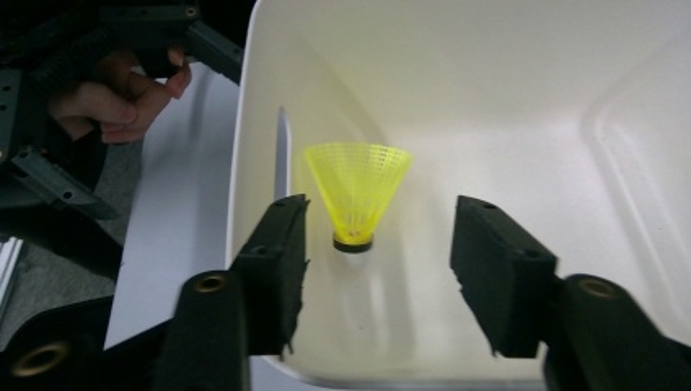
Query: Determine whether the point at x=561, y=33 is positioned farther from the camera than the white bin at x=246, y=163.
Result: Yes.
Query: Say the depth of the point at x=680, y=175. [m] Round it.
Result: 0.23 meters.
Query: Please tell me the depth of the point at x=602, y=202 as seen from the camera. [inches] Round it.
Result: 10 inches.
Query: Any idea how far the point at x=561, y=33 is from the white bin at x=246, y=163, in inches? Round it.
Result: 8 inches.
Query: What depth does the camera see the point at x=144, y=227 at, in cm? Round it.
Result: 29 centimeters.
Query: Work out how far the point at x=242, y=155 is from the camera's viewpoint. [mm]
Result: 127 millimeters.
